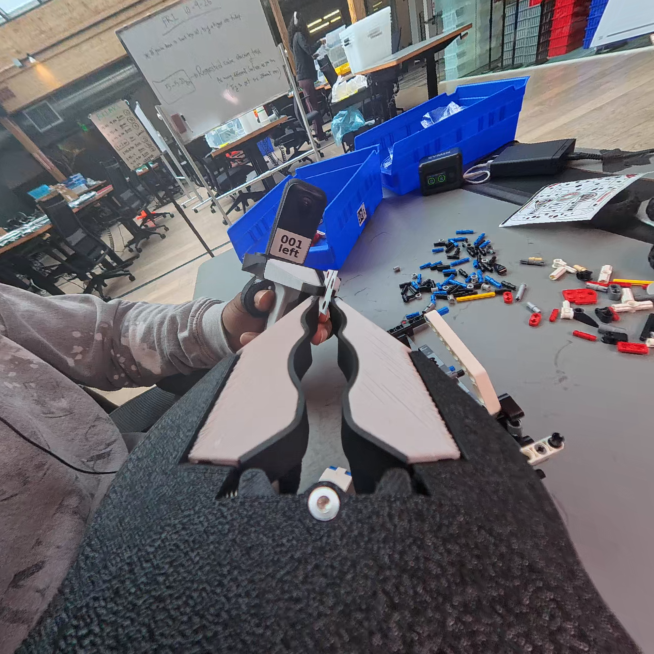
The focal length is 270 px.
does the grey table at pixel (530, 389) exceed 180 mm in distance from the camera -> Yes
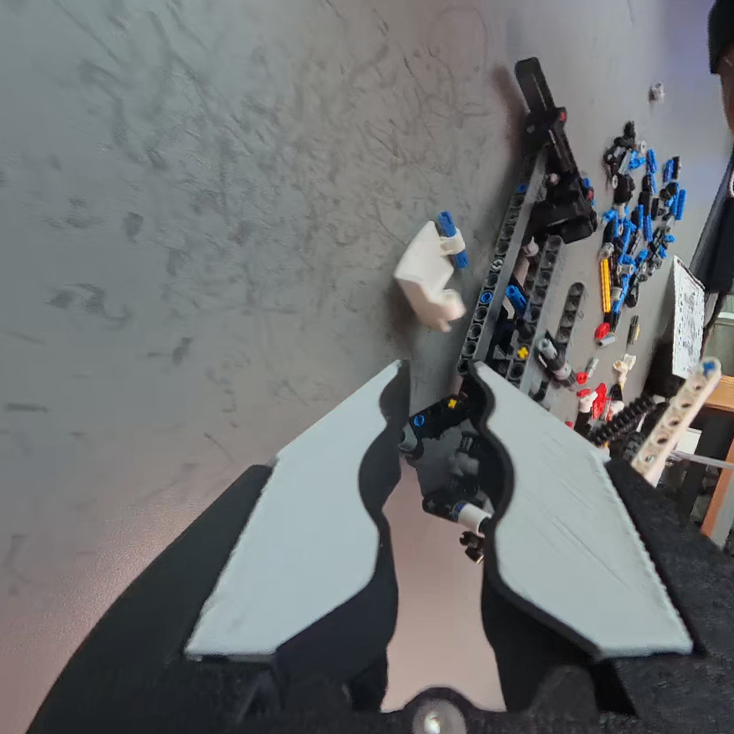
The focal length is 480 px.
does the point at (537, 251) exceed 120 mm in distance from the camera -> Yes
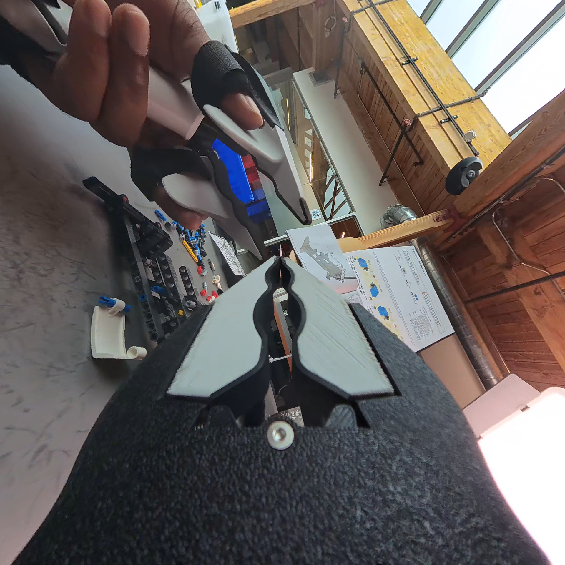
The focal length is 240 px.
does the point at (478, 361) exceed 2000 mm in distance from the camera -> Yes
